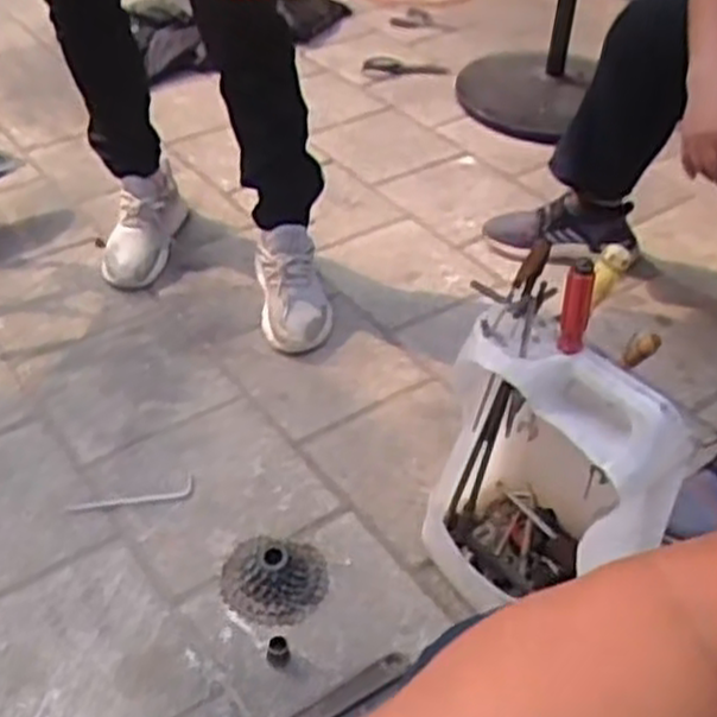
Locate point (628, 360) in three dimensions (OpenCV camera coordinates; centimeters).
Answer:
(27.4, 0.2, 93.2)

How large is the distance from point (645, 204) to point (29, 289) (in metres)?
1.626

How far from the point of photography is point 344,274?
1678 millimetres

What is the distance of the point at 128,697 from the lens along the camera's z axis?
3.070ft

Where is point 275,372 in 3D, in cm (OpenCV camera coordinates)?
(-12.4, 2.0, 136.6)

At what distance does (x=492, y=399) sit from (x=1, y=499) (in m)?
0.628

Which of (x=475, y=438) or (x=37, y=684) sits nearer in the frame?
(x=37, y=684)

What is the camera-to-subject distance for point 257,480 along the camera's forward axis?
3.879 ft

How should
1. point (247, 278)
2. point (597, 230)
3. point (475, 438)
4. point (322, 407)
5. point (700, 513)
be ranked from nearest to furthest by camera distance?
point (475, 438)
point (700, 513)
point (322, 407)
point (247, 278)
point (597, 230)

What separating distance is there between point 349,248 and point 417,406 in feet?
1.799

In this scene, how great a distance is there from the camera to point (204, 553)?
1.085 meters

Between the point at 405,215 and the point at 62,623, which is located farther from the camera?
the point at 405,215

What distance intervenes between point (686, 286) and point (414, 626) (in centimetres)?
118.4

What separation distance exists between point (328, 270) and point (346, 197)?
451 mm

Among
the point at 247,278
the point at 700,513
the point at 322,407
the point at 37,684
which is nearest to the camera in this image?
the point at 37,684

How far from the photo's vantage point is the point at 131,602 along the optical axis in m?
1.023

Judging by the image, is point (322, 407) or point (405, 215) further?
point (405, 215)

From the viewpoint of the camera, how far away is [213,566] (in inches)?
41.76

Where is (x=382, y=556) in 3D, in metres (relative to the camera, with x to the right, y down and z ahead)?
(0.029, 0.235, 1.091)

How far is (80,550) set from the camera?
42.72 inches

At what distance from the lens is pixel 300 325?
1.442 metres

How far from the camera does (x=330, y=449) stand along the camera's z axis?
126.2 centimetres

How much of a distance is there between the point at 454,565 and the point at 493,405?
189 millimetres
